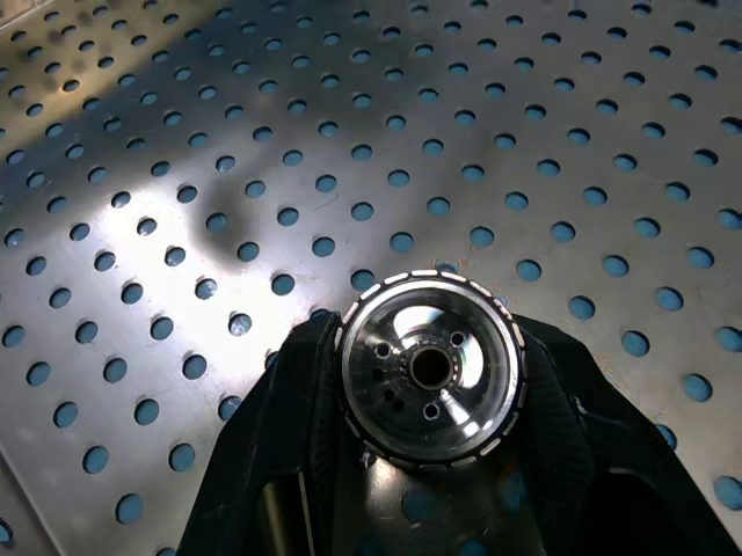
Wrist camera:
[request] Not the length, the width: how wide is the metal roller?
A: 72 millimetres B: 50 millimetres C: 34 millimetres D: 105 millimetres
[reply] C
